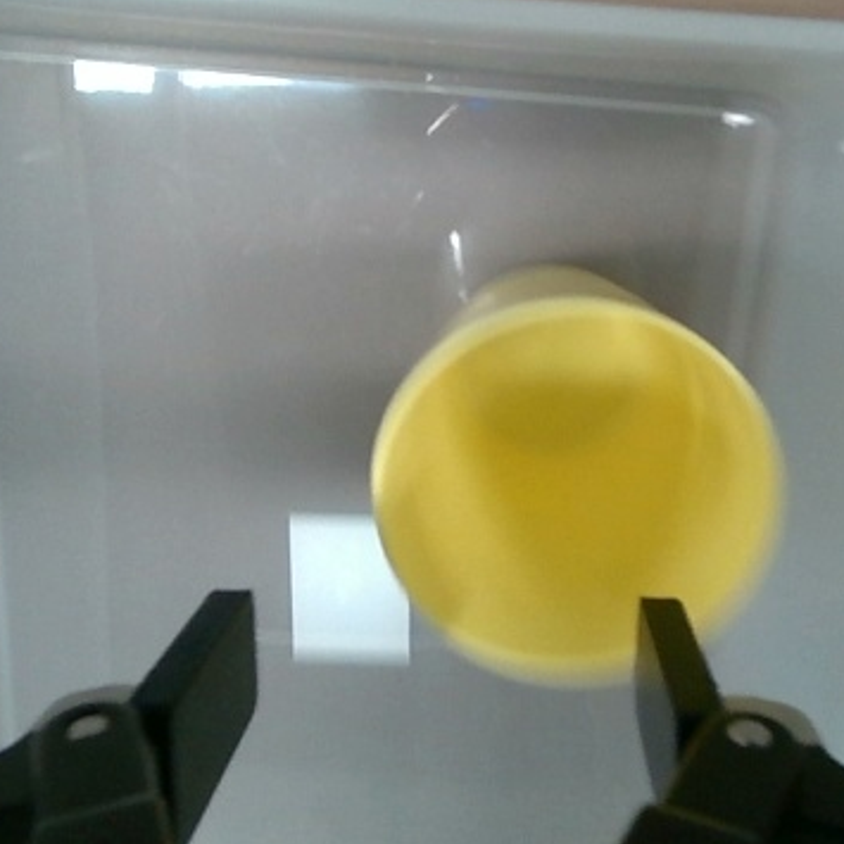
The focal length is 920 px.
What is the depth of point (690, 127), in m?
0.239
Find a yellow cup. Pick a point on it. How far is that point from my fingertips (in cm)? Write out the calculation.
Where the fingertips would meet: pixel (446, 670), depth: about 16.4 cm
Yellow cup: pixel (578, 464), depth: about 25.1 cm
Ahead = object depth - fingertip depth = 25.1 - 16.4 = 8.7 cm
Right of the fingertips: about 3.1 cm
Down from the fingertips: about -2.3 cm
Distance = sqrt(ahead^2 + right^2 + down^2) = sqrt(8.7^2 + 3.1^2 + (-2.3)^2) = 9.5 cm
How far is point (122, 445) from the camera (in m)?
0.259
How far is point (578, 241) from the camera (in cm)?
24.6
